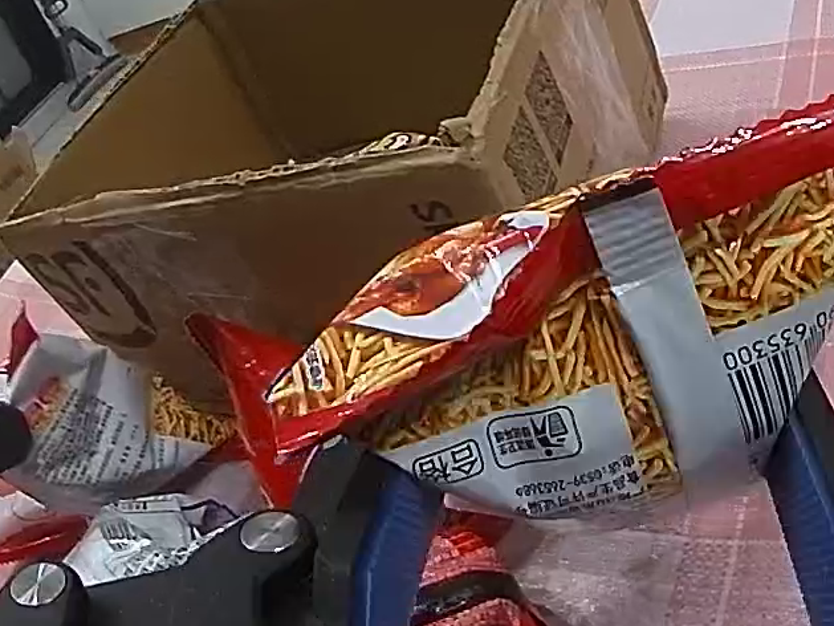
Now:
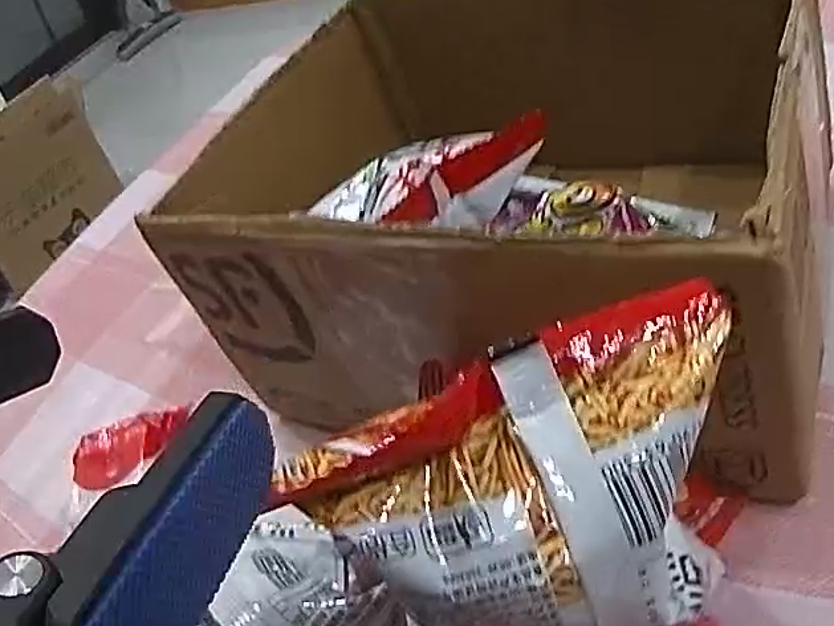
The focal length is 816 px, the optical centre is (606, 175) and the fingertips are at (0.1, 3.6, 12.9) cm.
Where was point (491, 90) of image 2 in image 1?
[326, 65]
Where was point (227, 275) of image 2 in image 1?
[71, 267]
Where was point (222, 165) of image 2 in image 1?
[74, 169]
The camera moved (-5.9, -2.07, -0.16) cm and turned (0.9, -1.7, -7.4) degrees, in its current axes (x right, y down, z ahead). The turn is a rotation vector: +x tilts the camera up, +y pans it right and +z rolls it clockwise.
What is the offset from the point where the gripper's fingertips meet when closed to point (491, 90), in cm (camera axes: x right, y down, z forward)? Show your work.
Match in image 1: (326, 65)
Lens distortion: too large to triangulate
Depth by eye ≈ 37.3 cm
Right of the camera = (x - centre x) * depth / focal length = (491 - 606) * 37.3 / 816 = -5.3 cm
Down from the camera = (y - centre y) * depth / focal length = (90 - 175) * 37.3 / 816 = -3.9 cm
Offset = (right, down, depth) - fingertips = (-5.3, -3.9, 37.3) - (0.1, 3.6, 12.9) = (-5.4, -7.5, 24.4) cm
Is that point where the fingertips would close? no
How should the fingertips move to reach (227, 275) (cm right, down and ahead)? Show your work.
Match in image 1: (71, 267)
Lens distortion: too large to triangulate
Depth by eye ≈ 24.2 cm
Right of the camera ≈ -12.2 cm
Down from the camera ≈ 3.2 cm
Offset = (right, down, depth) - fingertips = (-12.2, 3.2, 24.2) - (0.1, 3.6, 12.9) = (-12.3, -0.4, 11.3) cm
Is that point where the fingertips would close? no
